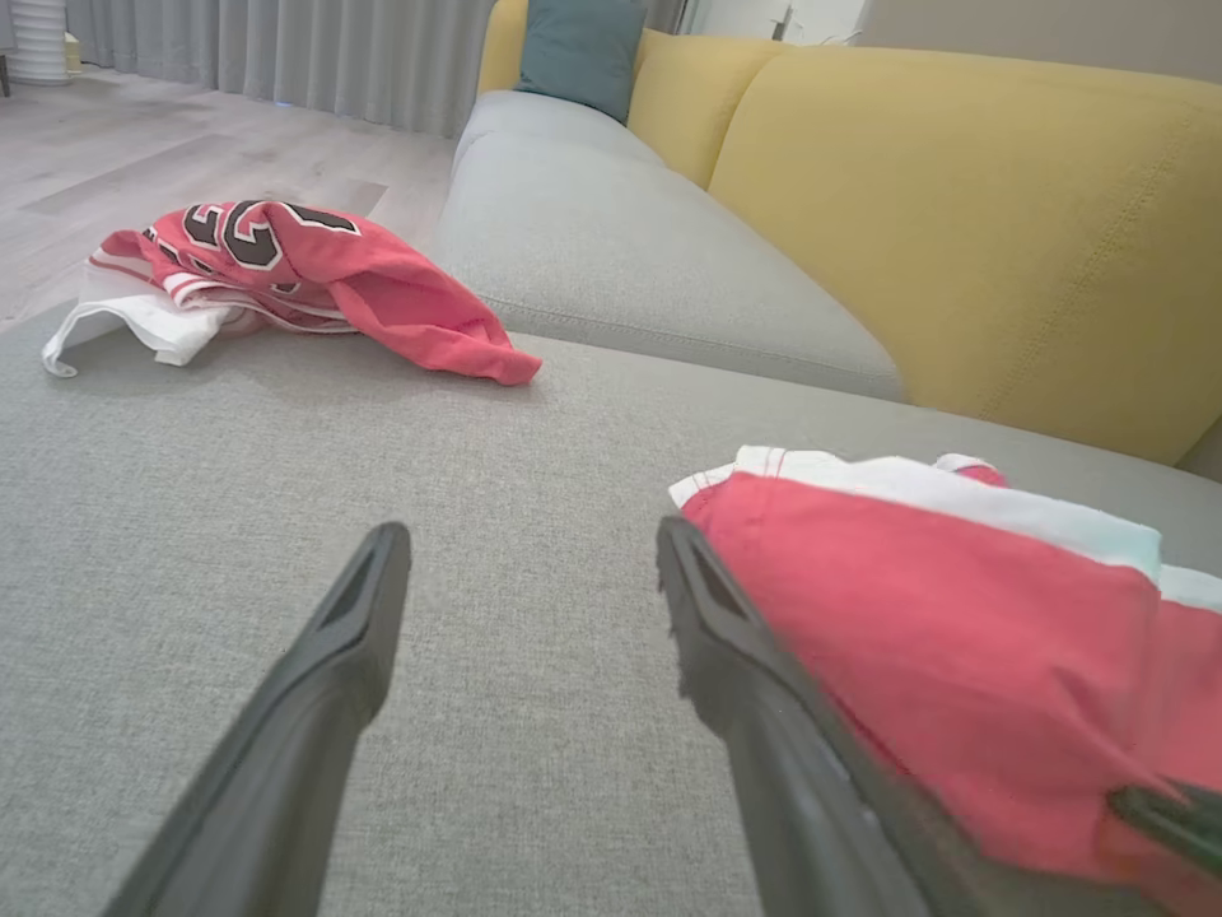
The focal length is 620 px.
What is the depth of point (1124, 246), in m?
0.552
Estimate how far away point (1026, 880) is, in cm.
18.4
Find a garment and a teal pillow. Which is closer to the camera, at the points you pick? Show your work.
Garment: at (1053, 670), depth: about 17.1 cm
Teal pillow: at (583, 33), depth: about 235.5 cm
Depths: 17.1 < 235.5
Closer: garment
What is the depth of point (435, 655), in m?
0.210
